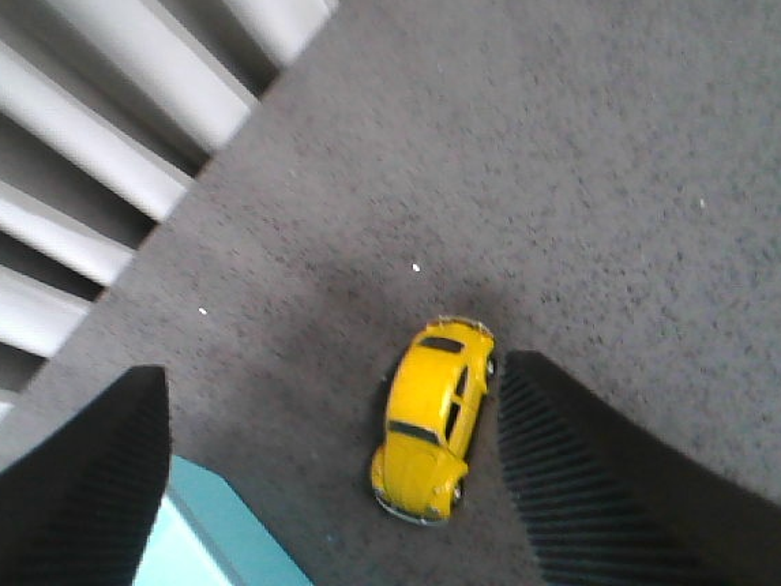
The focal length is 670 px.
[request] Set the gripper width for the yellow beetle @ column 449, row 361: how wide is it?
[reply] 5.0 cm
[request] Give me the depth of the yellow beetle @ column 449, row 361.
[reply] 37.3 cm
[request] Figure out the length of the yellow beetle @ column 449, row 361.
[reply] 11.9 cm
